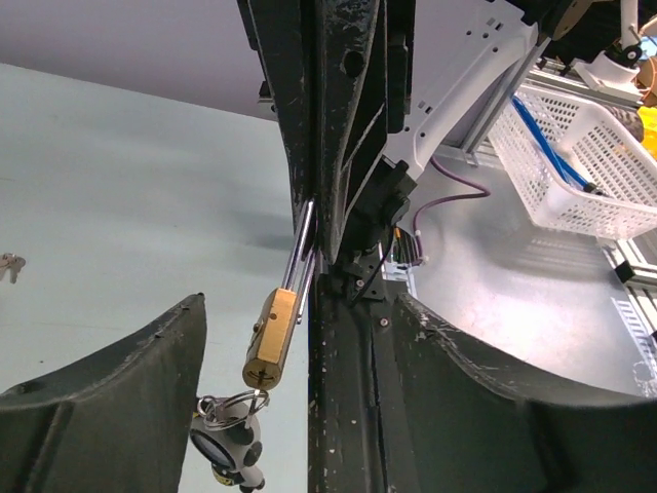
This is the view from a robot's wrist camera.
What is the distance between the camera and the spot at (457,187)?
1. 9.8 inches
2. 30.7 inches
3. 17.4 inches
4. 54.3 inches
2. 30.7 inches
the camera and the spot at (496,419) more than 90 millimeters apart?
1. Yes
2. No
2. No
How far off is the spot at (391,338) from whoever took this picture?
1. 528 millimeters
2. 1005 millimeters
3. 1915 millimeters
1. 528 millimeters
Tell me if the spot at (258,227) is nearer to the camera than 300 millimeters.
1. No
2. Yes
1. No
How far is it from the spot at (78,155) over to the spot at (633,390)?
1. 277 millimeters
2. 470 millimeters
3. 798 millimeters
3. 798 millimeters
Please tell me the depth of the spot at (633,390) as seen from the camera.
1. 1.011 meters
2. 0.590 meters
2. 0.590 meters
